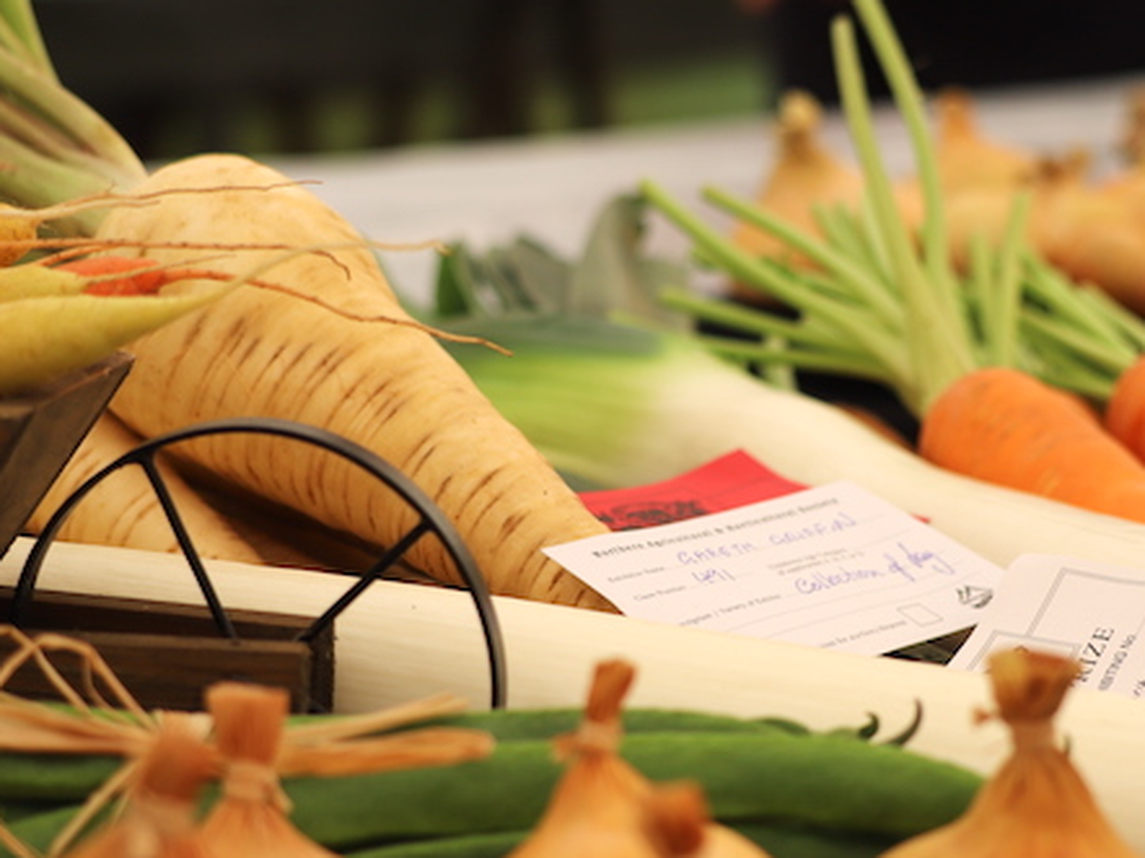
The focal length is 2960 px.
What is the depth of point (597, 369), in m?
1.000
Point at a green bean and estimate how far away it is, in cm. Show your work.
Pixel: (703, 760)
Edge pixels: (294, 802), (972, 776)
Size in the image = sqrt((972 - 294)^2 + (802 - 776)^2) = 678 px
Physical size: about 14.5 cm
Distance from the camera = focal length * physical size / size in the image = 2960 * 14.5 / 678 = 63.3 cm
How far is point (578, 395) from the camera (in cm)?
99.4
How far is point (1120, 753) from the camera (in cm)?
66.1
